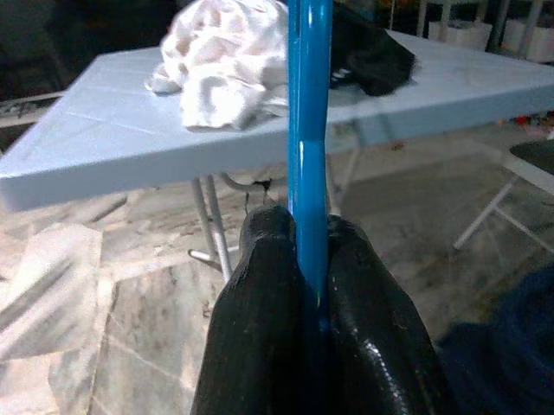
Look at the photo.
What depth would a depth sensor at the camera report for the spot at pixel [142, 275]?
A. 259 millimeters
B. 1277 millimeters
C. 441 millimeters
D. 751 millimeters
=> B.
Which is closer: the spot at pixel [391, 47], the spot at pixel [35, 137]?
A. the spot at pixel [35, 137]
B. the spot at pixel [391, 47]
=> A.
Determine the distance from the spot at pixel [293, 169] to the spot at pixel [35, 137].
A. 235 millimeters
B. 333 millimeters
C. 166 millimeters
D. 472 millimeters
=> D.
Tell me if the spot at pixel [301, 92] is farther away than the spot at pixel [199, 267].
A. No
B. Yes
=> A.
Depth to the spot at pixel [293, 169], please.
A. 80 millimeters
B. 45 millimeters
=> A.
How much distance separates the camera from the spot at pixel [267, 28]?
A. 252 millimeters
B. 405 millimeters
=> B.
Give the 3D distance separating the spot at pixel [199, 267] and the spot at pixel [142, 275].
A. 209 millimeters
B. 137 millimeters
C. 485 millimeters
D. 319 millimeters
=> A.
